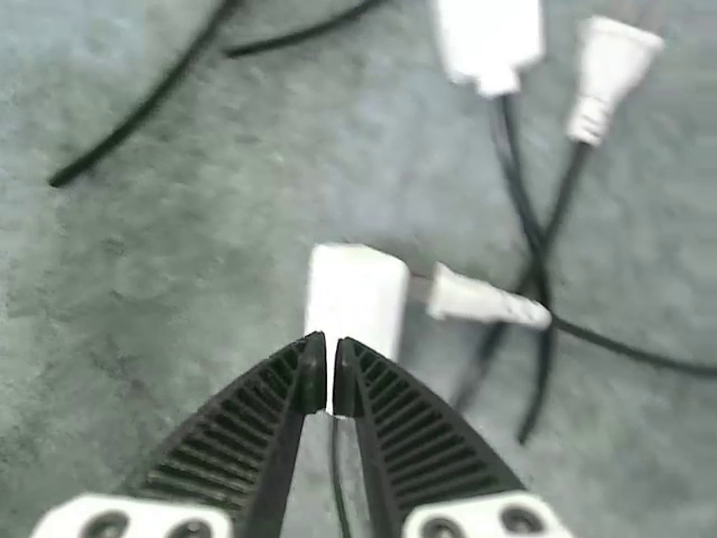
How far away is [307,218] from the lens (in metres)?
0.20

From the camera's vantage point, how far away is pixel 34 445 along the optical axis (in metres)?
0.20

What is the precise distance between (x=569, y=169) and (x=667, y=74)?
5.2 cm

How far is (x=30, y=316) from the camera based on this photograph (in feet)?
0.66

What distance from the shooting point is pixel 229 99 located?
20.4cm

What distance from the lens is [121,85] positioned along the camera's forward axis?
0.671 feet

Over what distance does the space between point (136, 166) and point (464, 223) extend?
13.2cm

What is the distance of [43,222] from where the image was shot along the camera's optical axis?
0.20m

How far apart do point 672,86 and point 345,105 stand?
12.6 cm

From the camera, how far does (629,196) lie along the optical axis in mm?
196

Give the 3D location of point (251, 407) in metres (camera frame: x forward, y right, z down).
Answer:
(0.102, -0.020, 0.029)

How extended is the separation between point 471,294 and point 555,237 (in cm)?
4.1

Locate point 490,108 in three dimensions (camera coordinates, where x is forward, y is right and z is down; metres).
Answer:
(0.203, 0.054, -0.062)

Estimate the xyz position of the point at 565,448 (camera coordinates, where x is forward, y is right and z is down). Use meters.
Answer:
(0.197, 0.082, 0.071)

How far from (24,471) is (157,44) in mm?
177

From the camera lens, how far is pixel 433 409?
0.329 feet

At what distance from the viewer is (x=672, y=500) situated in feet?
0.65

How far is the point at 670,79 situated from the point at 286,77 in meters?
0.15
